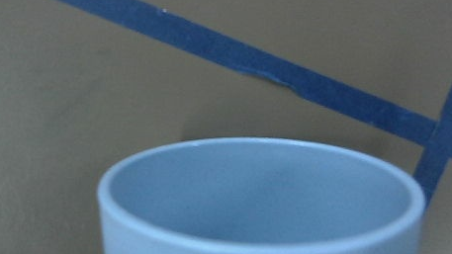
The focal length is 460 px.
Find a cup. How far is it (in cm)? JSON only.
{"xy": [254, 227], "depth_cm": 15.3}
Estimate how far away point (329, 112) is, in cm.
15.9
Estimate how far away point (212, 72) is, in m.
0.155
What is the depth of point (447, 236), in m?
0.166
